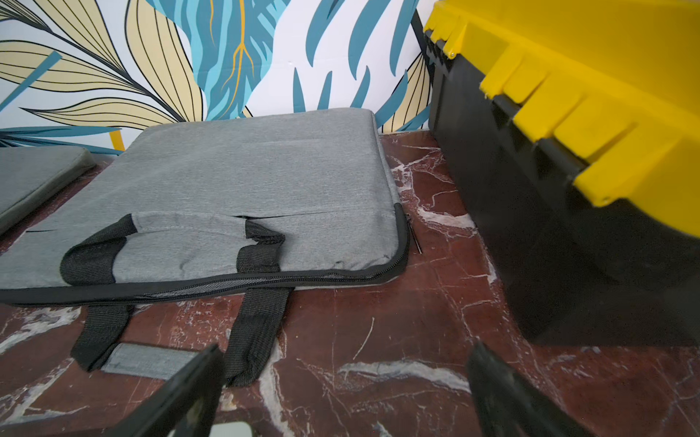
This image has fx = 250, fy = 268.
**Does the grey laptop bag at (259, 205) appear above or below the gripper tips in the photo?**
In the photo, the grey laptop bag at (259, 205) is above the gripper tips.

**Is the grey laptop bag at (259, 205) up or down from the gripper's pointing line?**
Move the gripper down.

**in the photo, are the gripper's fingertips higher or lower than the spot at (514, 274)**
In the photo, the gripper's fingertips appear lower than the spot at (514, 274).

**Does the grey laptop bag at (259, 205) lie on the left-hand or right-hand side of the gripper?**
Left!

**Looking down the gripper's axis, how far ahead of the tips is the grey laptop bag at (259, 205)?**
182 mm or so.

